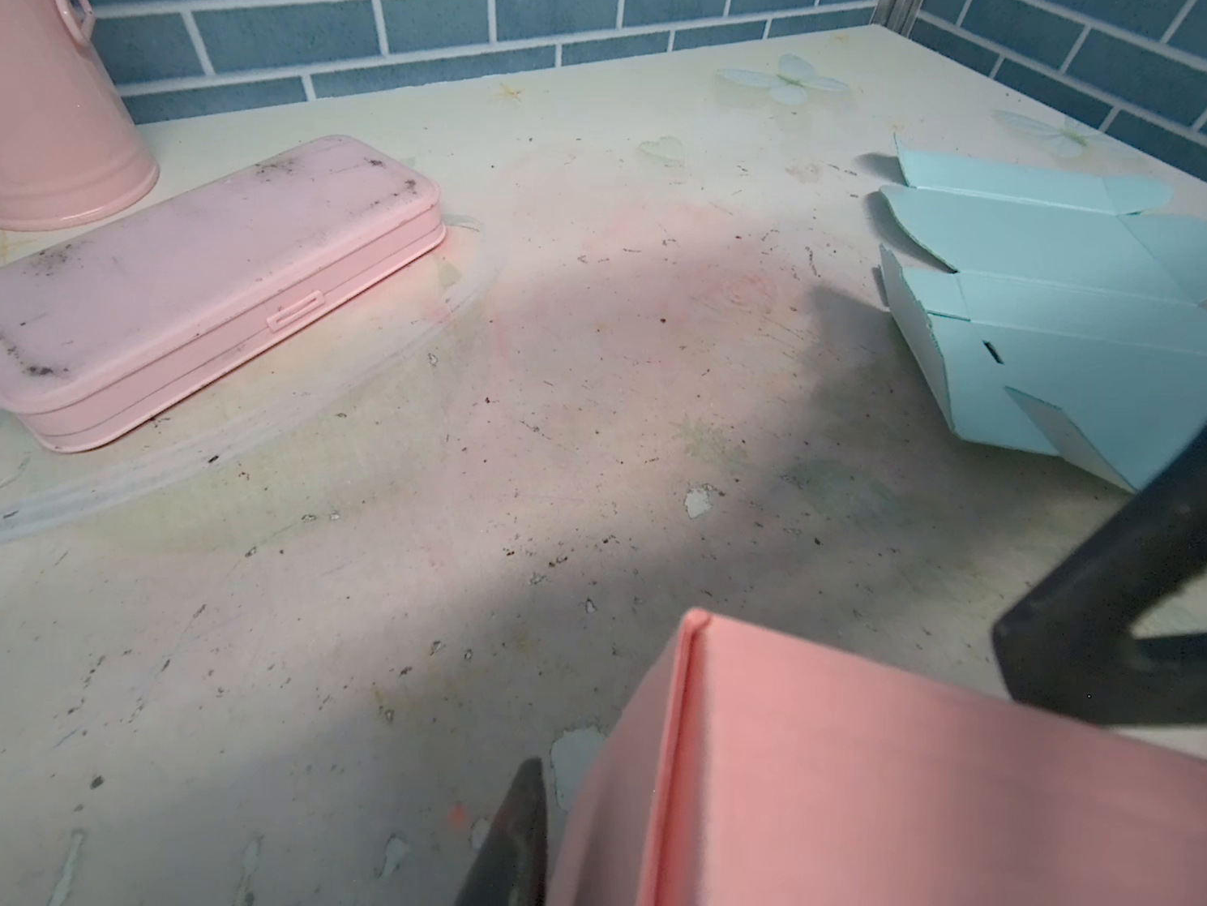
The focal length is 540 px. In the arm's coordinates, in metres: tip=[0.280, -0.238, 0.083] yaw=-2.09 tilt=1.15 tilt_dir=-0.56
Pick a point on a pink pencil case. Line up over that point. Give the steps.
Pink pencil case: at (89, 332)
Spot straight below the gripper: (565, 842)
Error right in the image ≈ -0.190 m
Error up in the image ≈ 0.153 m
Image right, in the arm's axes = (cos(yaw), sin(yaw)) = (cos(-2.09), sin(-2.09)) = (-0.496, -0.868)
Image up, in the arm's axes = (-sin(yaw), cos(yaw)) = (0.868, -0.496)
Move = error right * image right + error up * image up = -0.190 * (-0.496, -0.868) + 0.153 * (0.868, -0.496) = (0.227, 0.089) m
New position = tip + move = (0.280, -0.238) + (0.227, 0.089) = (0.507, -0.149) m
Distance to move = sqrt(0.227^2 + 0.089^2) = 0.244 m
Lined up before the move (within 0.02 m)? 0.244 >= 0.02, so no
